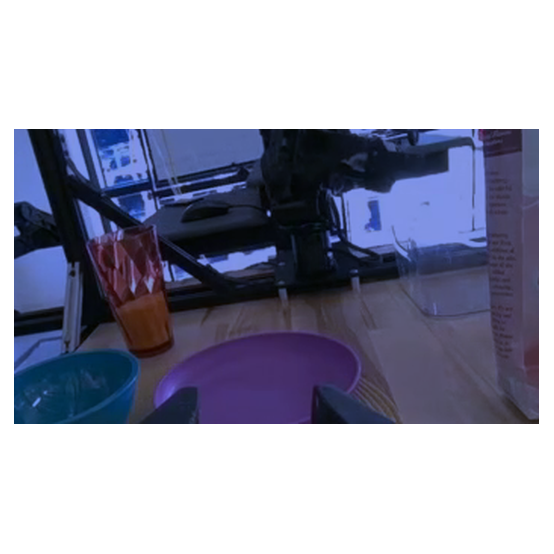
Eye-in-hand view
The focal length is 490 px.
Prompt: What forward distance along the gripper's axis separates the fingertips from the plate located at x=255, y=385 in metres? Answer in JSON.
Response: {"result_m": 0.346}

